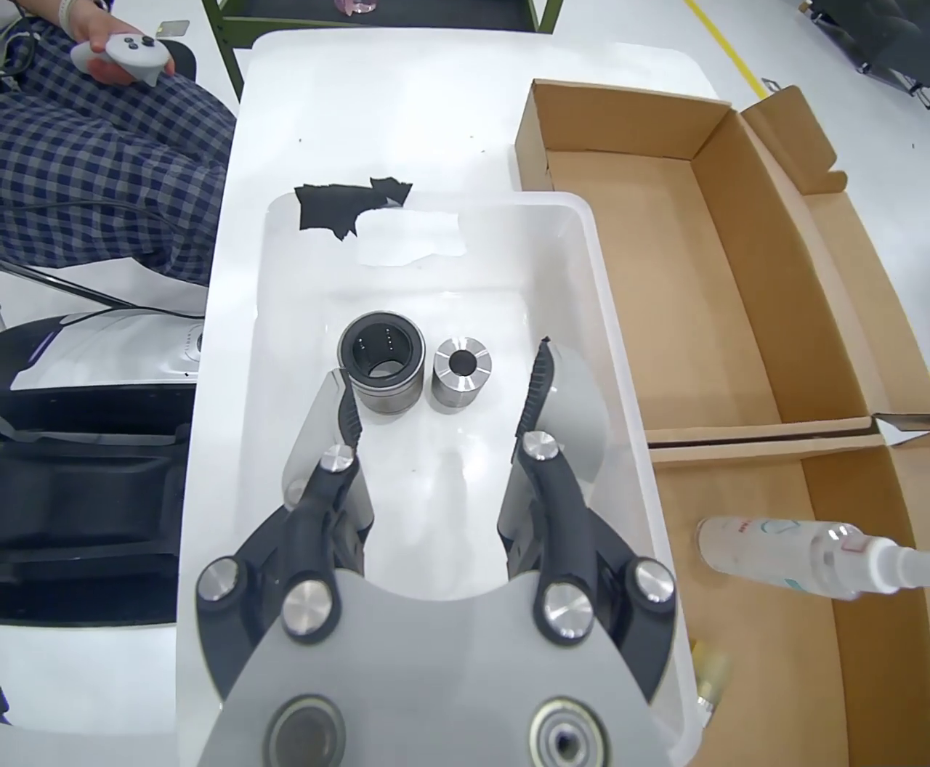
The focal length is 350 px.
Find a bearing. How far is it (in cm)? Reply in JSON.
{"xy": [381, 361], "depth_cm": 24.0}
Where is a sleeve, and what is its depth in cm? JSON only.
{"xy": [461, 370], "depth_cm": 22.8}
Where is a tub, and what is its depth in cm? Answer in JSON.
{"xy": [434, 304], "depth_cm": 29.0}
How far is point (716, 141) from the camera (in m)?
0.336
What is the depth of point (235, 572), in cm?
6.6
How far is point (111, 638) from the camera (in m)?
0.368
